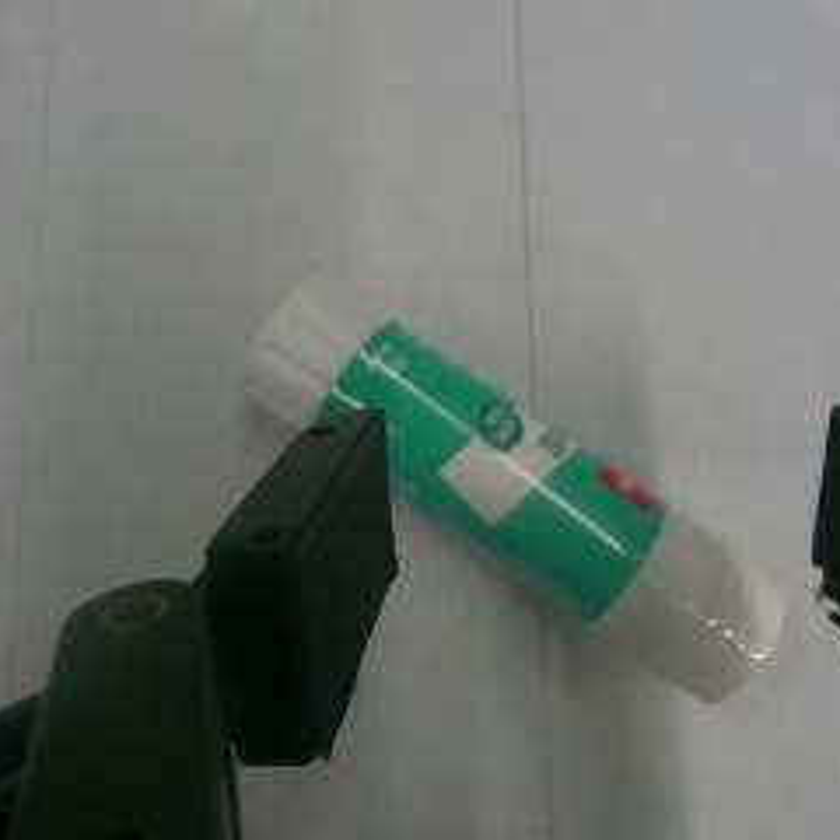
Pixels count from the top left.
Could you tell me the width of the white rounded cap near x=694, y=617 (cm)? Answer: Roughly 2.5 centimeters
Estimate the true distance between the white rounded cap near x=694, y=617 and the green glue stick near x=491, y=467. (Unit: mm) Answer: Roughly 40 millimeters
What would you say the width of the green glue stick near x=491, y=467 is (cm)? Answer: Roughly 2.1 centimeters
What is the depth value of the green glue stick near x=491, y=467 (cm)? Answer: Roughly 11.9 centimeters
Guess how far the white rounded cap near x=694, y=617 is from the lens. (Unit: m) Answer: Roughly 0.121 meters
